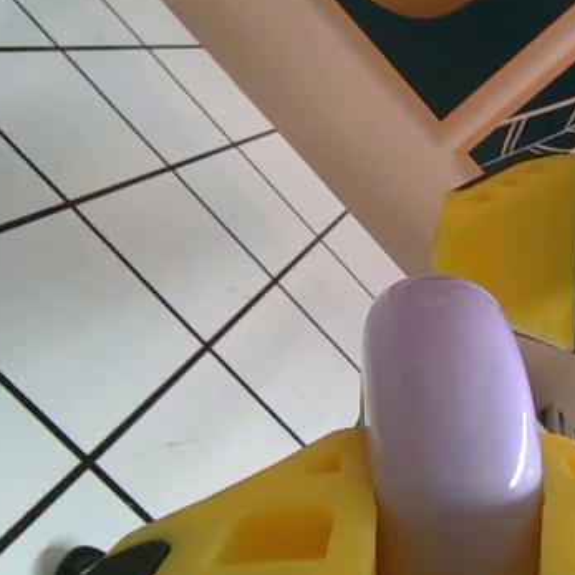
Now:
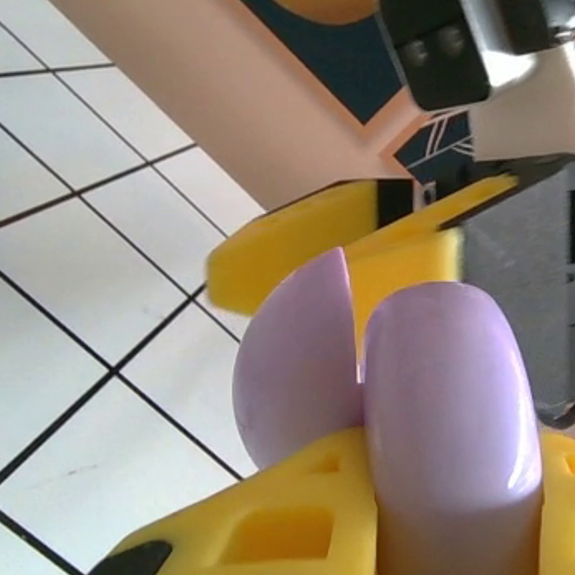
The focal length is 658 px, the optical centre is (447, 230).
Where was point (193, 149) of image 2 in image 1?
[273, 135]
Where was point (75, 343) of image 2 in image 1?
[172, 316]
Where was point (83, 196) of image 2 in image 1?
[177, 171]
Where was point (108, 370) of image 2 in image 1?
[202, 345]
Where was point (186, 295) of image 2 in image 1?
[271, 278]
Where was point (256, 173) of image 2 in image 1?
[329, 162]
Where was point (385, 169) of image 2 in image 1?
[459, 166]
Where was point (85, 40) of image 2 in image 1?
[176, 21]
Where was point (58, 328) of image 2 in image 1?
[157, 299]
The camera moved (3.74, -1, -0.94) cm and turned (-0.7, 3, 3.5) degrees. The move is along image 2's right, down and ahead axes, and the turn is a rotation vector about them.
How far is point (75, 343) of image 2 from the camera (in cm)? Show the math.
Same point in image 1: (172, 316)
Lens distortion: small
Without the rotation = (172, 316) rotated by (0.7, -3, -3.5) degrees = (137, 328)
Parallax in x = 137 - 75 = 62 px
Pixels from centre = 137 - 447 = -310 px
Depth = (focal length * move right - pixels from centre * move ahead) / parallax = (658 * 3.74 - (-310) * (-0.94)) / 62 = (2460.92 - 291.4) / 62 = 2169.52 / 62 = 35.0 cm
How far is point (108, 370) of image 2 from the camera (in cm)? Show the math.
Same point in image 1: (202, 345)
Lens distortion: small
Without the rotation = (202, 345) rotated by (0.7, -3, -3.5) degrees = (170, 355)
Parallax in x = 170 - 108 = 62 px
Pixels from centre = 170 - 447 = -277 px
Depth = (focal length * move right - pixels from centre * move ahead) / parallax = (658 * 3.74 - (-277) * (-0.94)) / 62 = (2460.92 - 260.38) / 62 = 2200.54 / 62 = 35.5 cm
